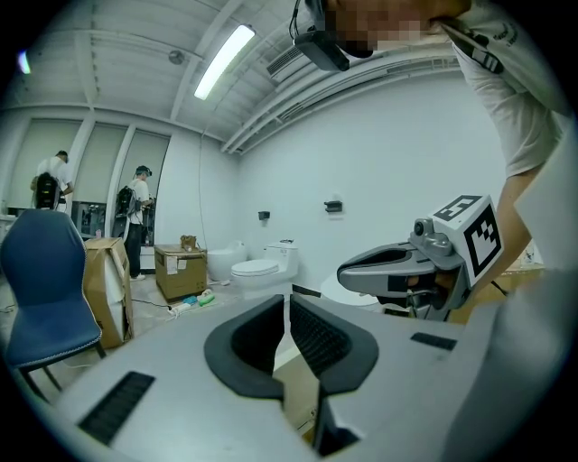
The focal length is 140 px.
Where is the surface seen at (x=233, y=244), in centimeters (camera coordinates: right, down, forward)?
(-99.1, 30.3, 235.0)

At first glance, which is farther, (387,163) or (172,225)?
(172,225)

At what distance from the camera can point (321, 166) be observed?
1678 mm

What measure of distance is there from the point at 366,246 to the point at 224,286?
194.0cm

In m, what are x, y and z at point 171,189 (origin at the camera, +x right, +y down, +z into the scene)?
(-2.197, -0.735, 2.043)

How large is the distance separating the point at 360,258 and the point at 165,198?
9.883 feet

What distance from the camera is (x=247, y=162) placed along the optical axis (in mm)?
2835

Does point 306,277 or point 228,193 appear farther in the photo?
point 228,193

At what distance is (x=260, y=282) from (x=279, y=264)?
1.121 feet

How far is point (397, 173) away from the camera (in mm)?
1114

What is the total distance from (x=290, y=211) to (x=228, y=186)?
6.010 ft

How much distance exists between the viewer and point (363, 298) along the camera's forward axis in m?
0.60

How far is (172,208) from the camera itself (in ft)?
6.78

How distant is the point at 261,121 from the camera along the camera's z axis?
2056 millimetres

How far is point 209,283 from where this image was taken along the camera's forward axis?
182.8 centimetres

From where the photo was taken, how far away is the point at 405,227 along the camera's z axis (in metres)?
1.07

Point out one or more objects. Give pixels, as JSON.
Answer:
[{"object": "blue chair", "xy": [45, 280]}]

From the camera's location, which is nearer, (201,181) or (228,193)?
(201,181)
